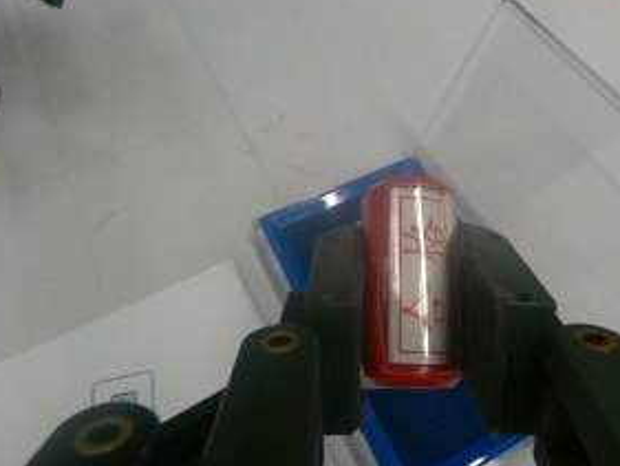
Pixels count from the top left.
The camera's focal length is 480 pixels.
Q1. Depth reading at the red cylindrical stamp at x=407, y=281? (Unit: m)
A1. 0.089 m

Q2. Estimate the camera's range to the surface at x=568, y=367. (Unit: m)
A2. 0.062 m

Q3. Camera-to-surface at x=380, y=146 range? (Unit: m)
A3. 0.261 m

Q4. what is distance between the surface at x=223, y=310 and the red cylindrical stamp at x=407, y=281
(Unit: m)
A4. 0.140 m

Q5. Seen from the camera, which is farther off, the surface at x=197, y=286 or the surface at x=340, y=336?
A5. the surface at x=197, y=286

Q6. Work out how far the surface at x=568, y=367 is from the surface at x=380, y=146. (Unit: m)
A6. 0.210 m

